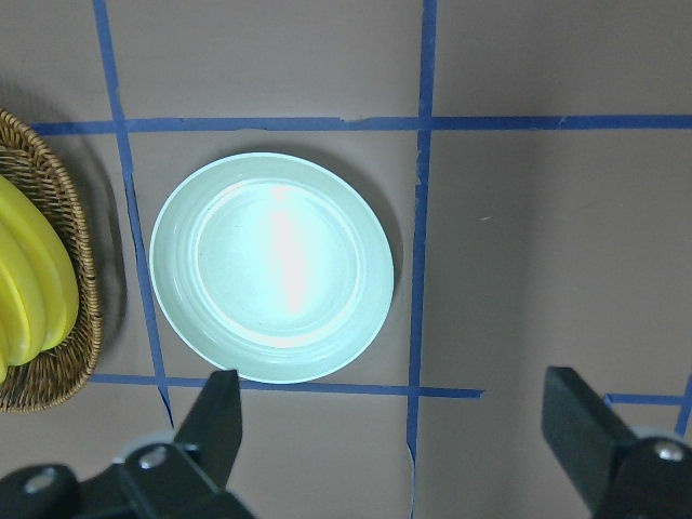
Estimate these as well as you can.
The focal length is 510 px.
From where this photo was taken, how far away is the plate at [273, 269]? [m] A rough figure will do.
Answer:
0.42m.
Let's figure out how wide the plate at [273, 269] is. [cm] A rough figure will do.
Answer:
20cm.
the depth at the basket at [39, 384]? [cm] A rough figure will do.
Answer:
46cm.
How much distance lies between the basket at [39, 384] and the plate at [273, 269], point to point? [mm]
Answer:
248mm.
